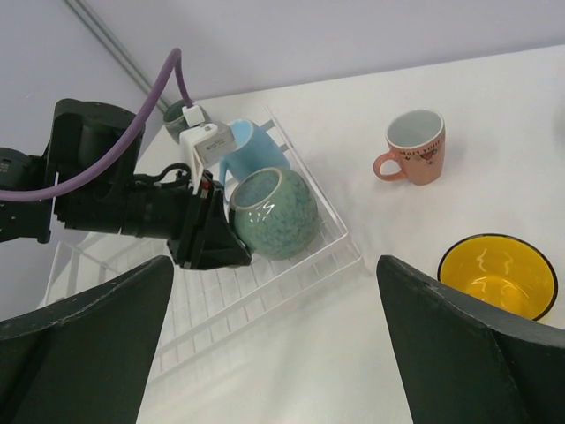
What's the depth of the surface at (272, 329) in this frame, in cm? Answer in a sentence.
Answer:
The surface at (272, 329) lies at roughly 45.2 centimetres from the camera.
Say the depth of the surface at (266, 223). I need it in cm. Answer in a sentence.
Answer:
The camera is separated from the surface at (266, 223) by 37.6 centimetres.
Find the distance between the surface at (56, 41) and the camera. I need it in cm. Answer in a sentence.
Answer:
The camera is separated from the surface at (56, 41) by 76.6 centimetres.
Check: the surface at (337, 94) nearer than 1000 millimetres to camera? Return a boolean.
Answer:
true
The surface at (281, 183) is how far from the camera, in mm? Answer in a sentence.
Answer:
In this image, the depth of the surface at (281, 183) is roughly 383 millimetres.
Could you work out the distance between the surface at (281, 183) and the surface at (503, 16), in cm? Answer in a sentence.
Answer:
In the real scene, the surface at (281, 183) and the surface at (503, 16) are separated by 44.9 centimetres, point to point.
